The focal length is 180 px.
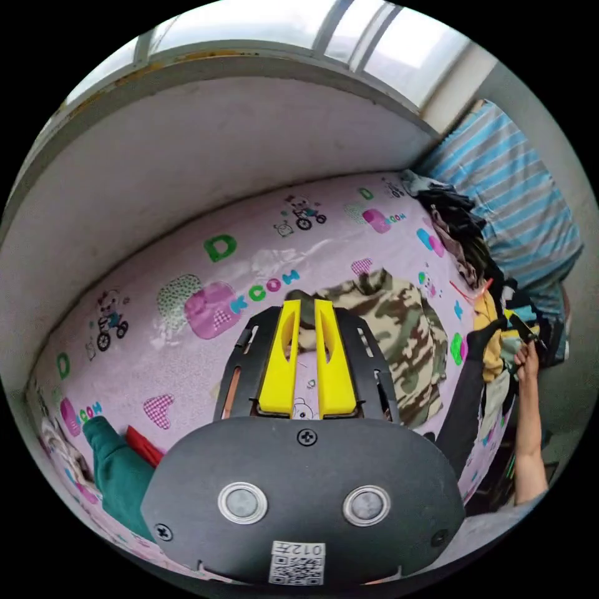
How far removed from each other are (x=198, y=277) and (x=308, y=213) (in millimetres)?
534

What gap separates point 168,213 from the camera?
18.98 inches

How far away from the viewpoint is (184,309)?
1.647 feet

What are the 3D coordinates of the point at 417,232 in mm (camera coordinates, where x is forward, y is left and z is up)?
(927, -731, 462)

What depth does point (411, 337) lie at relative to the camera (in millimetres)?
659

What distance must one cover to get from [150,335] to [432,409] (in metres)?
1.175

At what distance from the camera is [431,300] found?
30.49 inches

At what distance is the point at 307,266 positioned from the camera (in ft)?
2.123

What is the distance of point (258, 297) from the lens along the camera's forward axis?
0.571m

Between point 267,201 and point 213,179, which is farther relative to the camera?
point 267,201

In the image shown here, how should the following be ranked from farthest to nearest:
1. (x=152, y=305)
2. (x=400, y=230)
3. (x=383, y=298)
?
(x=400, y=230) > (x=383, y=298) > (x=152, y=305)

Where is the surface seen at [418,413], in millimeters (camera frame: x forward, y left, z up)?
(572, -498, -469)

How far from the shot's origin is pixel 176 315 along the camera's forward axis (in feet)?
1.608

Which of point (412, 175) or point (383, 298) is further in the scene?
point (412, 175)

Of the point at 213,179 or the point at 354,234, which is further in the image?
the point at 354,234

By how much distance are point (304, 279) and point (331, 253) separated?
0.572ft

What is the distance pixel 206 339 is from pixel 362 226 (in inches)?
32.58

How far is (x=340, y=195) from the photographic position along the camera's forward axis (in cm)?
83.1

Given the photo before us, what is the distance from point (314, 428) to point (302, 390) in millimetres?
512

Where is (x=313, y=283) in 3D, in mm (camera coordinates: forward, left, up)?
(633, -38, 78)

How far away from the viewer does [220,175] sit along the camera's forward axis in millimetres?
491

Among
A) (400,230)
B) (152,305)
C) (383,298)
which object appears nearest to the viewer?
(152,305)

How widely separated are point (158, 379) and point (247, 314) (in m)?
0.374
